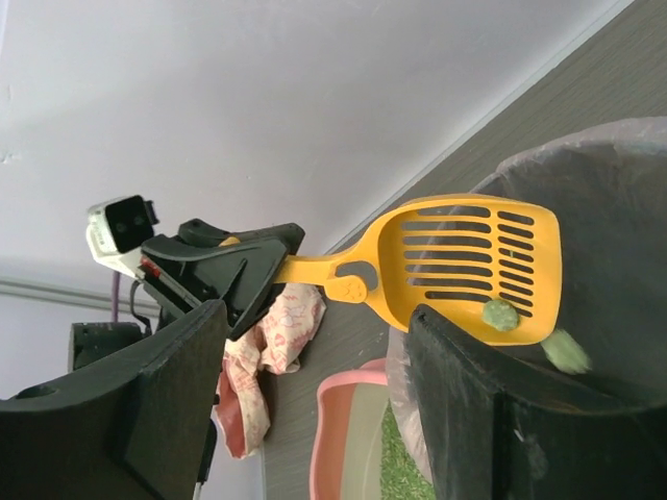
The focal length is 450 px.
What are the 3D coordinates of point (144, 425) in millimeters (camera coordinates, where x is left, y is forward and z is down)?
(35, 81, 32)

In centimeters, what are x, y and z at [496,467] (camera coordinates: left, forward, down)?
(-2.7, 7.5, 3.6)

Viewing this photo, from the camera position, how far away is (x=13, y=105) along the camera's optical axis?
1.894 feet

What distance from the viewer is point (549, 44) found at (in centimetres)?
58.6

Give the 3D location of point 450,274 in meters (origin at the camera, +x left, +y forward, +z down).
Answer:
(-0.077, 0.296, 0.016)

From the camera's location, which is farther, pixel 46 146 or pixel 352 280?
pixel 46 146

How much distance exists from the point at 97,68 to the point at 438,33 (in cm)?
42.4

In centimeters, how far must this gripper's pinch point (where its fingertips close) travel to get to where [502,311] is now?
17.7

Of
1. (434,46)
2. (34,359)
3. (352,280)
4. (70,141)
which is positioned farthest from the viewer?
(34,359)

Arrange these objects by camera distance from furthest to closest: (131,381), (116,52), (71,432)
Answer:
(116,52)
(131,381)
(71,432)

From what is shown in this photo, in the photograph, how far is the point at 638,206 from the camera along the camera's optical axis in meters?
0.279

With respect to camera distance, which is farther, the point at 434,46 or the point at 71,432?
the point at 434,46

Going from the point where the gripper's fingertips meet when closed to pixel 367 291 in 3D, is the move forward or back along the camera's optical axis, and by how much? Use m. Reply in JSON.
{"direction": "forward", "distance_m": 0.132}

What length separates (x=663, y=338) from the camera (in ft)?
1.148

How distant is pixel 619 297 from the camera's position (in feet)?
1.126

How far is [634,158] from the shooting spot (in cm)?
23.8

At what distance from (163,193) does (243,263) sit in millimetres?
492

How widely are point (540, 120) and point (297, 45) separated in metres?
0.323

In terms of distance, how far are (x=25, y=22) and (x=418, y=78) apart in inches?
18.72

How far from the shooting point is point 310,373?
2.857 ft

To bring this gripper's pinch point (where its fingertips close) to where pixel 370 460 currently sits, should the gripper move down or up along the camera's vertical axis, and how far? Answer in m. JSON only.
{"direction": "down", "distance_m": 0.278}

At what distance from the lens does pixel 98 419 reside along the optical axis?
0.065 m

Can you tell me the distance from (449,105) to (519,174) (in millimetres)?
402

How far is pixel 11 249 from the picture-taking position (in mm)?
819

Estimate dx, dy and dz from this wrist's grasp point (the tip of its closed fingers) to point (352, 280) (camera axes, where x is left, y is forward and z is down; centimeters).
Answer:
(-1.8, 13.1, -0.1)

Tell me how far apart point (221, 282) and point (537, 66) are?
20.60 inches
